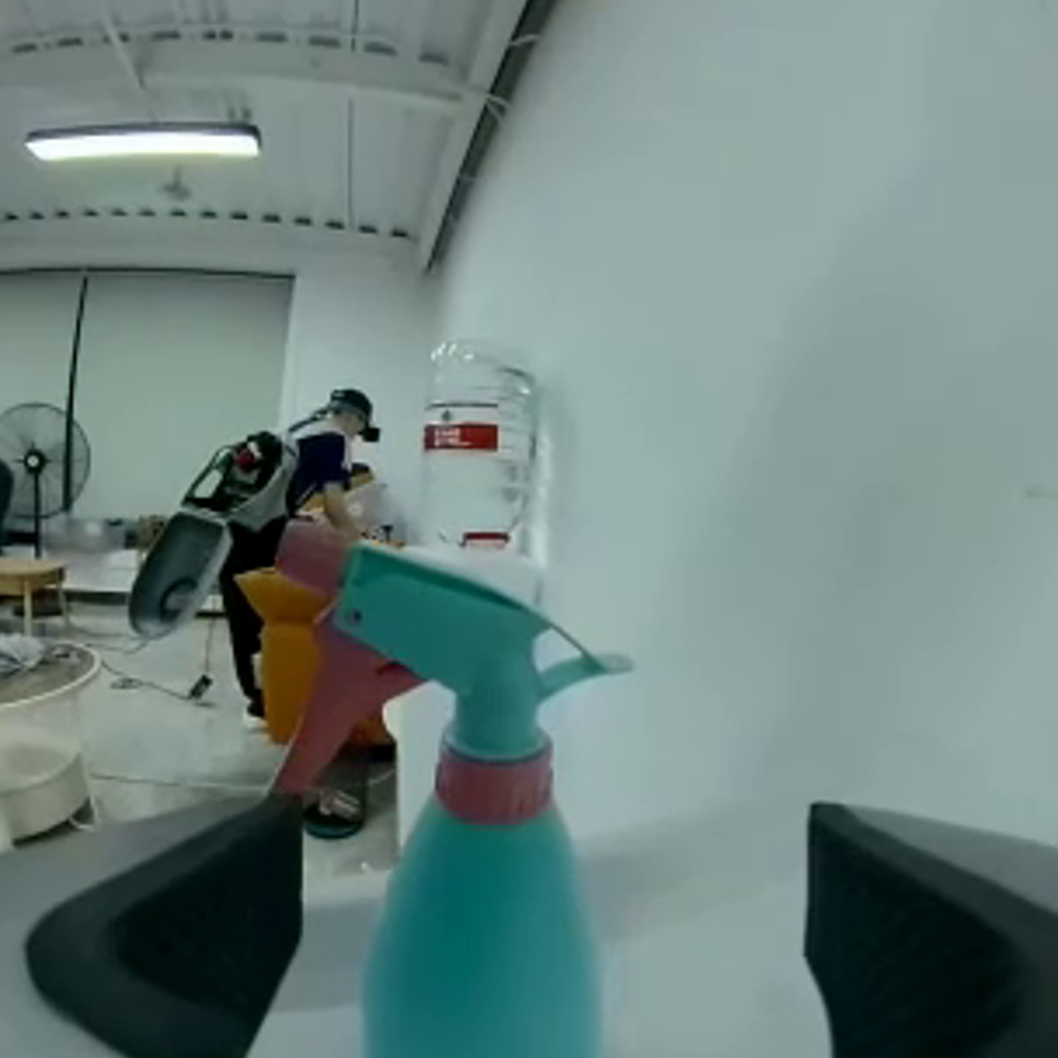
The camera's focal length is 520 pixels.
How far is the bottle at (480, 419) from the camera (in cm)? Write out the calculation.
Real size: about 43.2 cm
Opposite edges: (474, 548), (484, 347)
Apparent size = sqrt((484 - 474)^2 + (548 - 347)^2) = 201 px
Depth = focal length * real size / apparent size = 520 * 43.2 / 201 = 111.8 cm
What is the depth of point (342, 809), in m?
1.344
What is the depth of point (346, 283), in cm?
362.2
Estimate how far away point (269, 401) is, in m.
3.604
